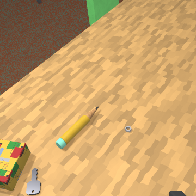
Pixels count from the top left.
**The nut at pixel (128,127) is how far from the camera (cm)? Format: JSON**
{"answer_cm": 41}

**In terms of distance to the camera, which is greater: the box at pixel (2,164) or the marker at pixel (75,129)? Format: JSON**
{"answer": "marker"}

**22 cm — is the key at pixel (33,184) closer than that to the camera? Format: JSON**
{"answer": false}

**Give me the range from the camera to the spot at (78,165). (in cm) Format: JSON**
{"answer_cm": 37}

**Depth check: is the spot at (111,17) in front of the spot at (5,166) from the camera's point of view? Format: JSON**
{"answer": false}

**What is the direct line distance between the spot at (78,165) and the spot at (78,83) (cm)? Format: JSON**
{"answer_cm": 20}

